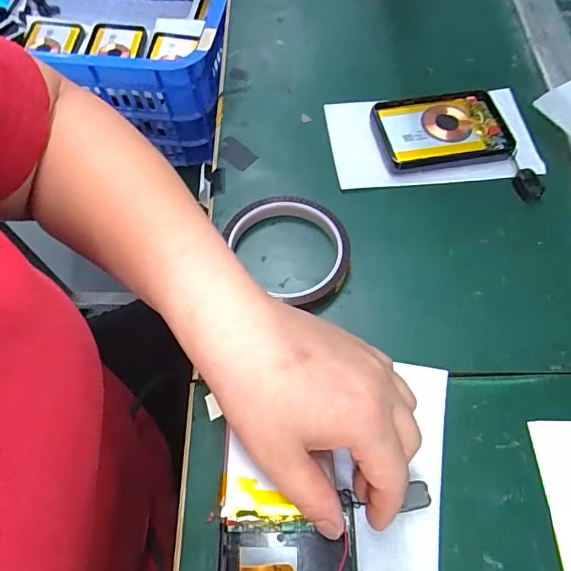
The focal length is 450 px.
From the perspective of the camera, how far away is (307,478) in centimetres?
21.2

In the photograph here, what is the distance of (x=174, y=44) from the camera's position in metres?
0.62

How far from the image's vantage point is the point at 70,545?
19.8 cm

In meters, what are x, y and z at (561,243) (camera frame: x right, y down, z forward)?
(0.206, -0.031, 0.335)

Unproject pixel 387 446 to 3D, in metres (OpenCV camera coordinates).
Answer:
(0.046, 0.073, 0.203)

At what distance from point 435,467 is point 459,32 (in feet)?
1.38

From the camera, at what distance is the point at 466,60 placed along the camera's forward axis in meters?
0.43

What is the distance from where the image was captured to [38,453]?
0.18 metres

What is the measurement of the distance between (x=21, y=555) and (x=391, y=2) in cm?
55.6

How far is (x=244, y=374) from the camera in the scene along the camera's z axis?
0.662ft

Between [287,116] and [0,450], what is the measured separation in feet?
1.10

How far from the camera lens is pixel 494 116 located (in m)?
0.39

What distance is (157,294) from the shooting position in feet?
0.76

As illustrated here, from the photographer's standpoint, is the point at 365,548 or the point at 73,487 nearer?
the point at 73,487

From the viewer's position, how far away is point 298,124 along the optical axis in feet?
1.32

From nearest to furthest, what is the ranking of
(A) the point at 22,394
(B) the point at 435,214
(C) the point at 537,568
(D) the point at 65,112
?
1. (A) the point at 22,394
2. (C) the point at 537,568
3. (D) the point at 65,112
4. (B) the point at 435,214

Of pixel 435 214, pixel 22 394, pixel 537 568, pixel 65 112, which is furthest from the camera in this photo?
pixel 435 214

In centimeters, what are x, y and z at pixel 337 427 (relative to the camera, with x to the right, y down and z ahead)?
(2.3, 6.2, 19.6)

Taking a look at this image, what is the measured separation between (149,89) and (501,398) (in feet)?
1.64

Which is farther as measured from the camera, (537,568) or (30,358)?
(537,568)

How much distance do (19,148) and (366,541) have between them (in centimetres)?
29.0

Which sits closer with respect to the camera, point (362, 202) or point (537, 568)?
point (537, 568)

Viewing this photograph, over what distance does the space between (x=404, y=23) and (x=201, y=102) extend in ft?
0.82
